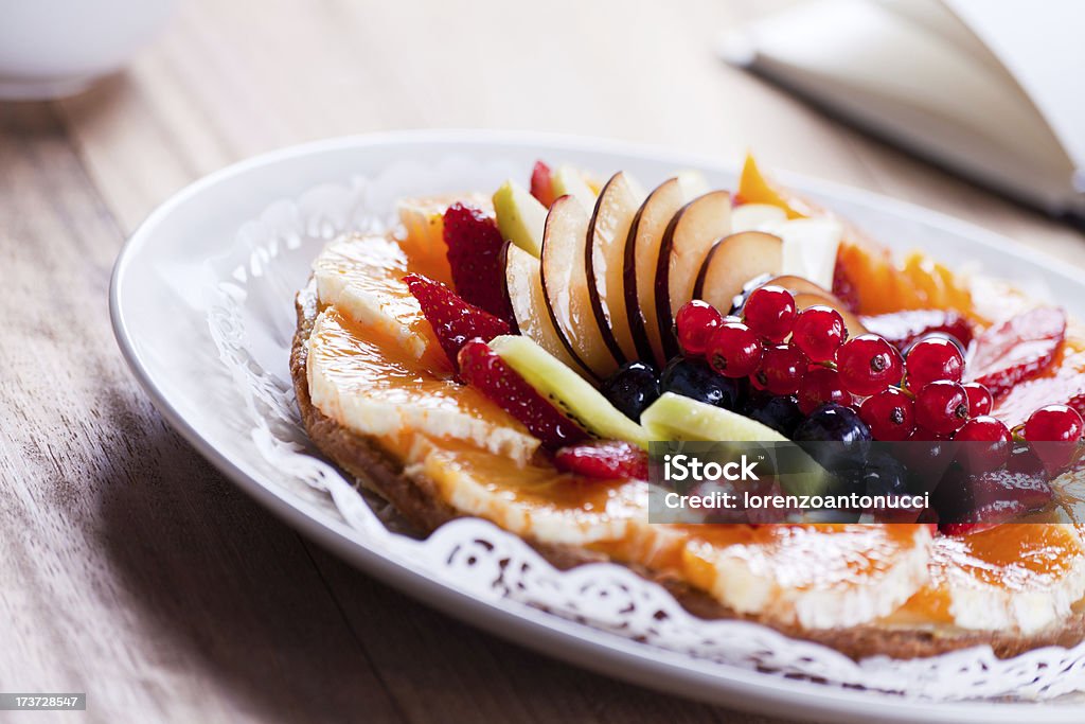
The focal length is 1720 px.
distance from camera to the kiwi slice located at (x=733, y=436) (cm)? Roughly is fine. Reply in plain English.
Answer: The depth of the kiwi slice located at (x=733, y=436) is 25 centimetres.
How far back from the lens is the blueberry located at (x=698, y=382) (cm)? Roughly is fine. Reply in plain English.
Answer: The blueberry located at (x=698, y=382) has a depth from the camera of 26 centimetres.
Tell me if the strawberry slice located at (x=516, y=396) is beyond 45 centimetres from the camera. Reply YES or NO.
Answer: NO.
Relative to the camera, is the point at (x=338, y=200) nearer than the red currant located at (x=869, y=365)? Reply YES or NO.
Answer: NO.
